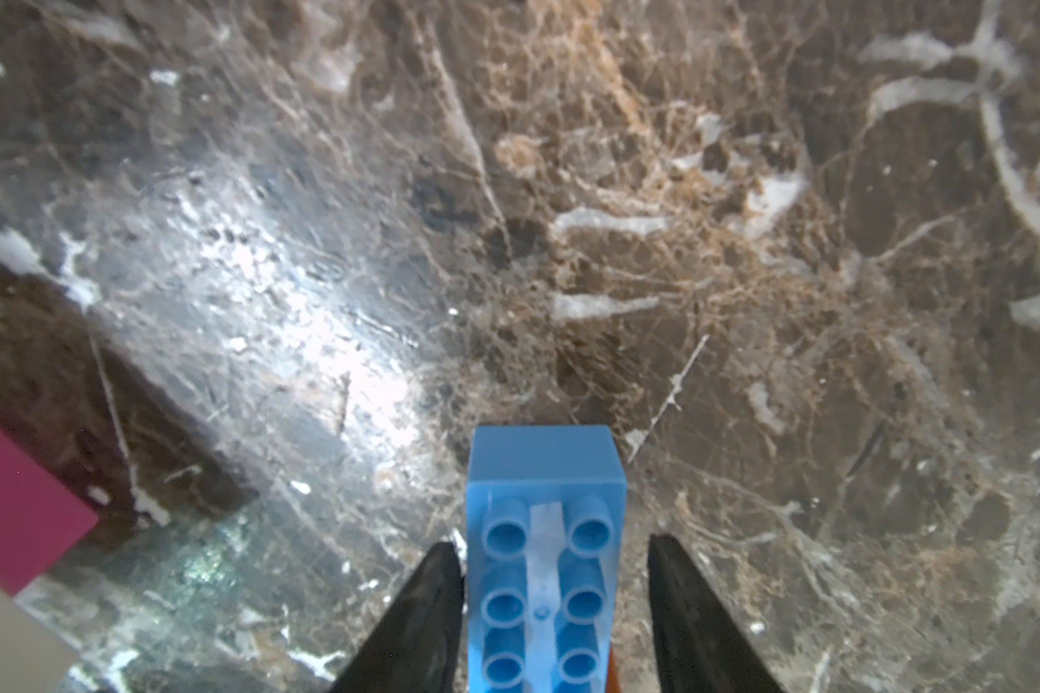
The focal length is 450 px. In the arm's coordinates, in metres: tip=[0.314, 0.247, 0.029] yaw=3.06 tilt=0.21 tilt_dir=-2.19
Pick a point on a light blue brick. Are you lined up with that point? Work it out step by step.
Light blue brick: pixel (543, 465)
Spot straight below the gripper: (555, 566)
Offset right in the image ≈ -0.002 m
Offset up in the image ≈ 0.022 m
Image right, in the arm's axes = (cos(yaw), sin(yaw)) = (cos(3.06), sin(3.06)) = (-0.997, 0.082)
Image up, in the arm's axes = (-sin(yaw), cos(yaw)) = (-0.082, -0.997)
Move = offset right × image right + offset up × image up = -0.002 × (-0.997, 0.082) + 0.022 × (-0.082, -0.997) = (0.000, -0.022) m
Goal = tip + move = (0.314, 0.247) + (0.000, -0.022) = (0.314, 0.225) m
Distance to move = √(0.000² + (-0.022)²) = 0.022 m
Lined up (within 0.02 m)? 0.022 ≥ 0.02, so no
